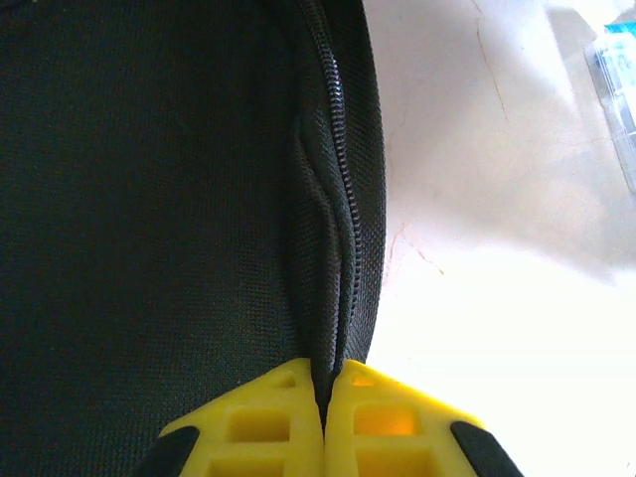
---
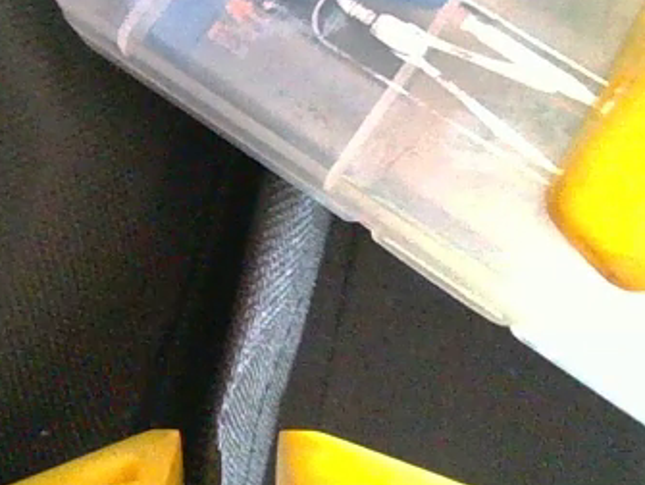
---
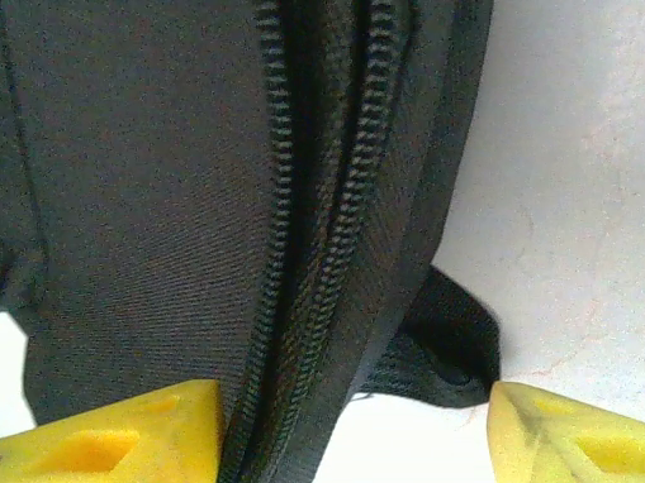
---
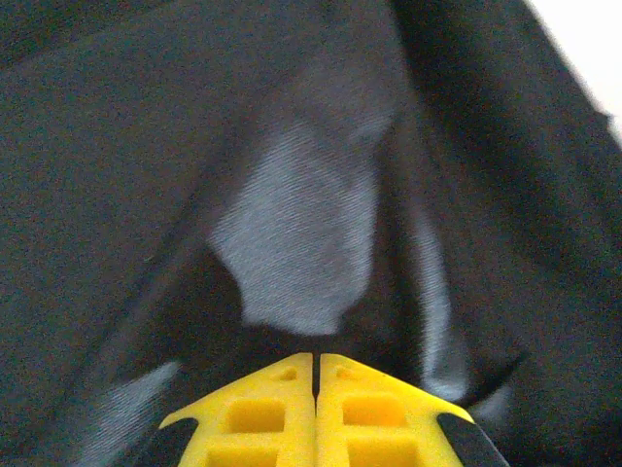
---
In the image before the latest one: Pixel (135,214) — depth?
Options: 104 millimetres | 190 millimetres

190 millimetres

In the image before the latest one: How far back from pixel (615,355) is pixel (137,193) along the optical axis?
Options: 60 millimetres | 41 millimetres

60 millimetres

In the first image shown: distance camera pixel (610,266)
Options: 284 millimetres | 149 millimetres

284 millimetres

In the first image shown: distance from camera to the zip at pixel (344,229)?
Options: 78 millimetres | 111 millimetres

111 millimetres

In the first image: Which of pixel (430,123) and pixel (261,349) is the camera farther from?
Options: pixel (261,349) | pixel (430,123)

pixel (430,123)

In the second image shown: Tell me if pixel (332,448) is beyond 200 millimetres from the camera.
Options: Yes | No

No

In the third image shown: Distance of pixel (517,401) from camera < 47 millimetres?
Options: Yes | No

No

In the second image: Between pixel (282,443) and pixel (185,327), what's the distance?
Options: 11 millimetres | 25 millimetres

25 millimetres

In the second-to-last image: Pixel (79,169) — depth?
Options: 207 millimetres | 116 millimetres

207 millimetres

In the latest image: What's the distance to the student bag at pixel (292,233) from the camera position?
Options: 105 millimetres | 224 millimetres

105 millimetres

